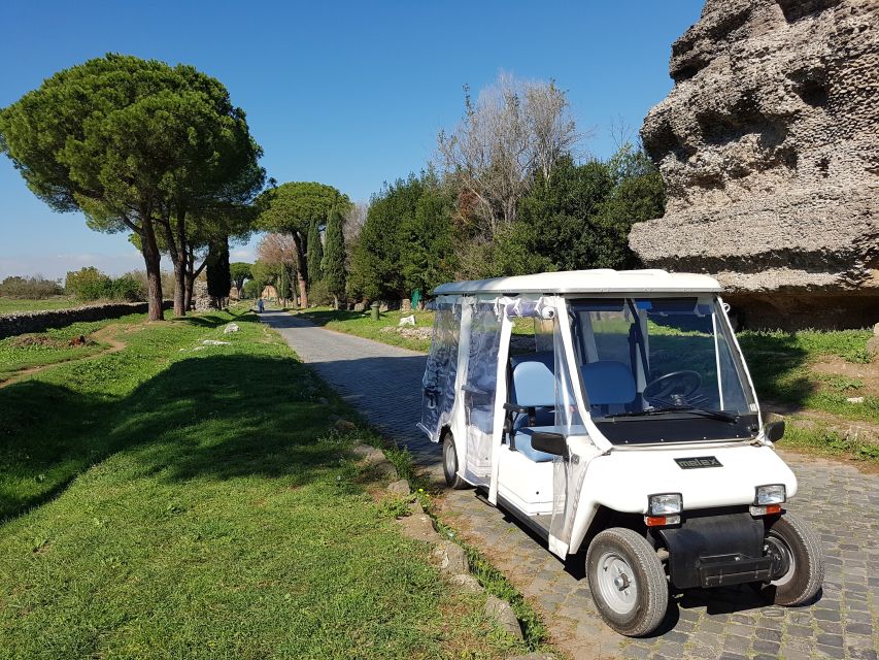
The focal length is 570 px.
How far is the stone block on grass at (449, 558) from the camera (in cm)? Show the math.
Edge pixels: (433, 556), (466, 556)
Physical size ≈ 24.1 cm
Apparent size = 466 - 433 = 33 px
Depth = focal length * physical size / apparent size = 570 * 24.1 / 33 = 416.3 cm
